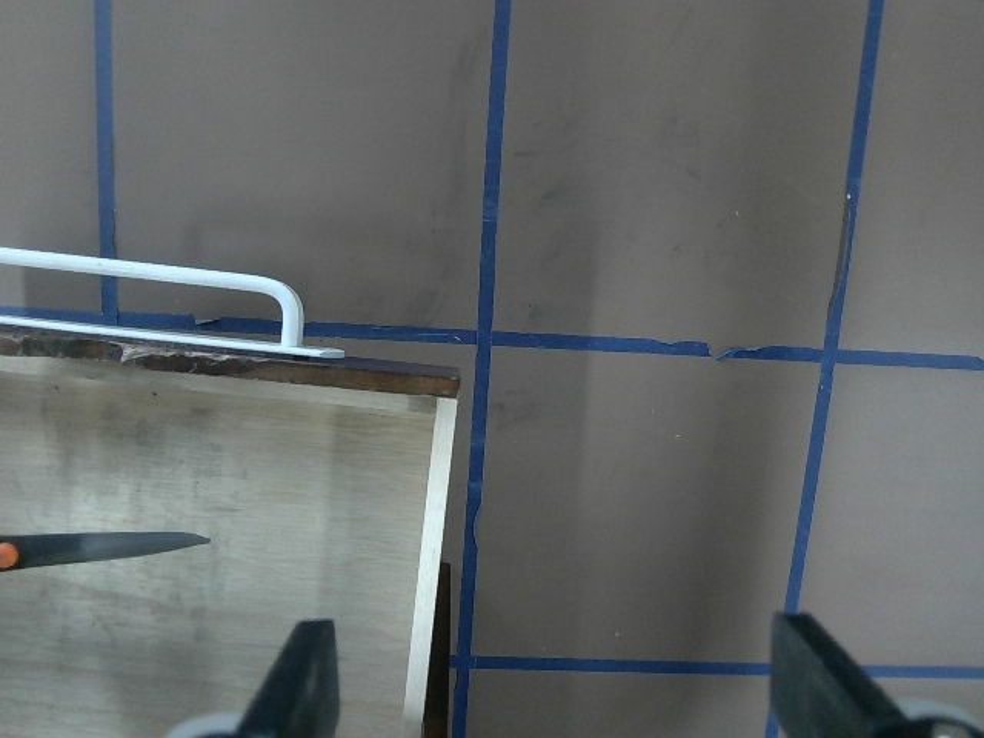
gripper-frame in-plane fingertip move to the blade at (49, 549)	left 20 centimeters and down 3 centimeters
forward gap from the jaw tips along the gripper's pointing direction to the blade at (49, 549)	13 centimeters
